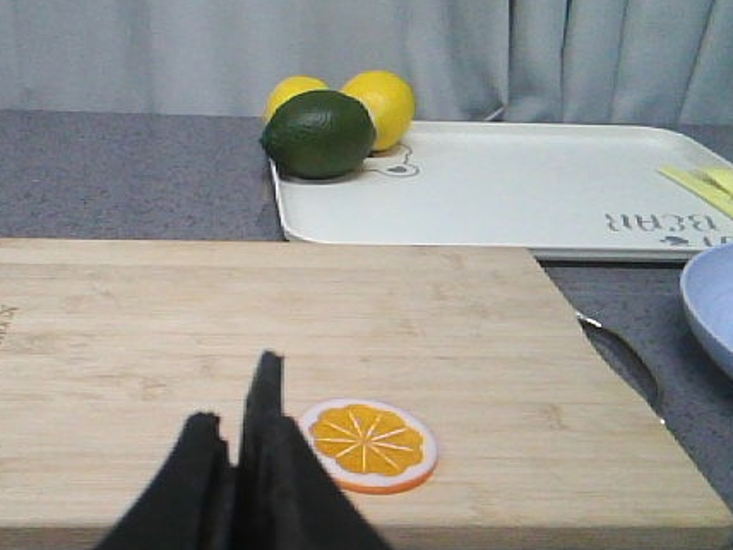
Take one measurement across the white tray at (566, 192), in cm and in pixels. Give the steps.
True size: about 32.4 cm
Edge pixels: (274, 186), (692, 194)
Apparent size = sqrt((692 - 274)^2 + (194 - 186)^2) = 418 px
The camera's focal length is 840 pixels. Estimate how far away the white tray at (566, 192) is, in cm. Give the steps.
Distance = focal length * true size / apparent size = 840 * 32.4 / 418 = 65.1 cm
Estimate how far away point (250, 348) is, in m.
0.412
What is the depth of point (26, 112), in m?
0.807
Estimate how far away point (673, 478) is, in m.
0.339
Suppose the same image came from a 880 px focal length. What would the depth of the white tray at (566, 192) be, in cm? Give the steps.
Distance = focal length * true size / apparent size = 880 * 32.4 / 418 = 68.2 cm
